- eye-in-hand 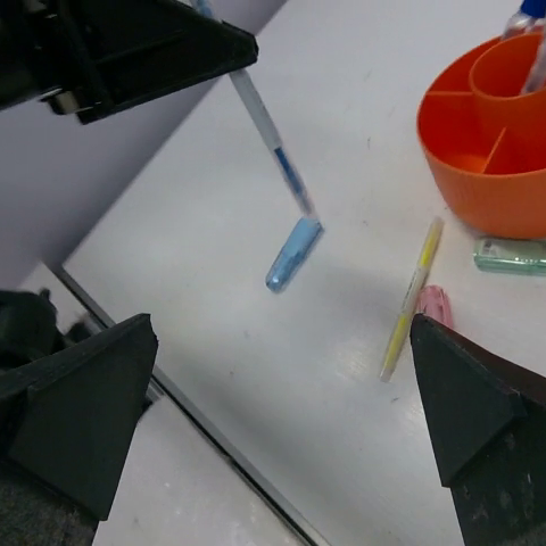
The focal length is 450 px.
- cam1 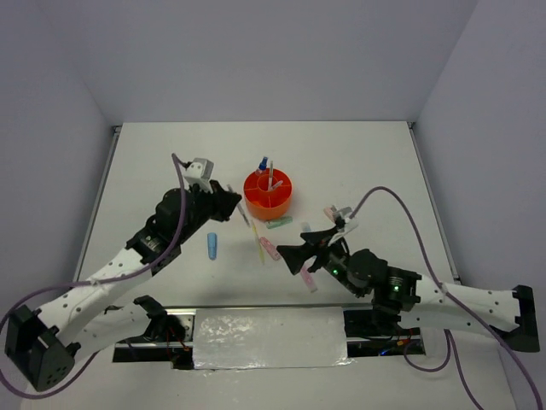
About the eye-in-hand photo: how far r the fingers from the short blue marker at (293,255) roughly 29.9 cm
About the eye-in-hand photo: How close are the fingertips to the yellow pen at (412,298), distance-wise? My estimate: 23.9 cm.
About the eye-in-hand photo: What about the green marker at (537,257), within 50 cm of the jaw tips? yes
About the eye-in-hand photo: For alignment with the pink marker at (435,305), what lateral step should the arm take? 11.2 cm to the right, approximately.
